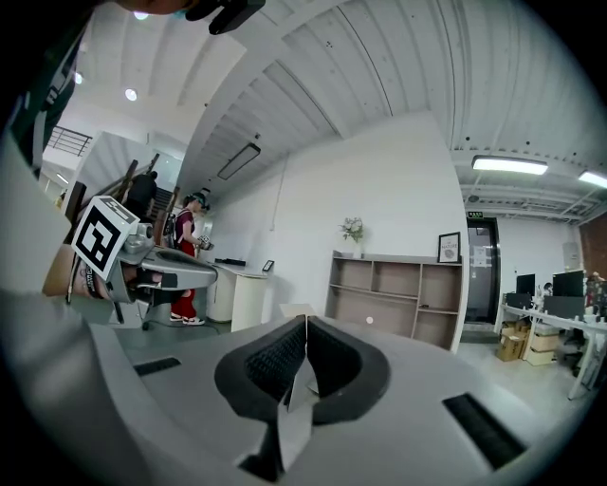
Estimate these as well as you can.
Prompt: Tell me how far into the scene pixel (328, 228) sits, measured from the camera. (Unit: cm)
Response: 138.2 cm.

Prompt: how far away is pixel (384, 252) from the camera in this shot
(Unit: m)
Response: 1.019 m.

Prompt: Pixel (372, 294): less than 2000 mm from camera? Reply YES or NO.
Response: YES.

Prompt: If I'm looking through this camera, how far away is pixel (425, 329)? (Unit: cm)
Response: 70.2 cm.

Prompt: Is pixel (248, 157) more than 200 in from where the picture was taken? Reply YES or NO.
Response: NO.

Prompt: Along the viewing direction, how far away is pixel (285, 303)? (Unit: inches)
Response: 58.1 in.

